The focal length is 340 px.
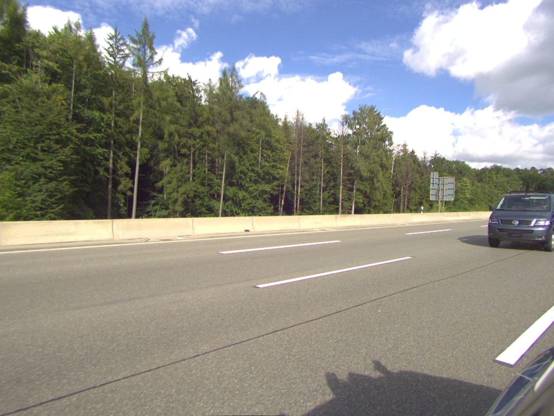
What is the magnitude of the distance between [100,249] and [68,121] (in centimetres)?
2655

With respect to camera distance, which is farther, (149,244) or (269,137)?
(269,137)

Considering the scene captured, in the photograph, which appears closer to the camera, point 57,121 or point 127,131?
point 57,121

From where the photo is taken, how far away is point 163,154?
5465 centimetres

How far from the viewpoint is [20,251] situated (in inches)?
377

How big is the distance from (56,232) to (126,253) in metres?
3.76

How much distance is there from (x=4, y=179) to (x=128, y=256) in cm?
2579

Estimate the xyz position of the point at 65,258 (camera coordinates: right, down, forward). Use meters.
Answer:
(-5.48, 1.26, 8.57)

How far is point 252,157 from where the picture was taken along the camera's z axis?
4830 centimetres

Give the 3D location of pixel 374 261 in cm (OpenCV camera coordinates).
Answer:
(249, 133, 906)

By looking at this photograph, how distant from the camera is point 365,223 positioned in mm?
24601

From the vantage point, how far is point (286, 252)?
34.7ft

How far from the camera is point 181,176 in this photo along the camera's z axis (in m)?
42.9

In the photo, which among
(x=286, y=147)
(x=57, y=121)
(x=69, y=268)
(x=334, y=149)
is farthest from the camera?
(x=334, y=149)

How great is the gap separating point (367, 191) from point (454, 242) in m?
63.1

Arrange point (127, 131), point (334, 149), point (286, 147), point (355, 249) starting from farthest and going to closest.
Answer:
point (334, 149)
point (286, 147)
point (127, 131)
point (355, 249)

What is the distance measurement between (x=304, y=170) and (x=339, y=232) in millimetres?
50337

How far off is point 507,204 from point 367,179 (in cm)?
6070

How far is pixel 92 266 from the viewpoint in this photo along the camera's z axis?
299 inches

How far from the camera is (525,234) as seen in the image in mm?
12544

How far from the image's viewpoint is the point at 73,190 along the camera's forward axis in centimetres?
3749

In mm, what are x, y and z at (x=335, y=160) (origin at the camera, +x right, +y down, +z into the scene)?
(10616, -8409, 63913)

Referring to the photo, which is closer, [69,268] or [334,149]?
[69,268]
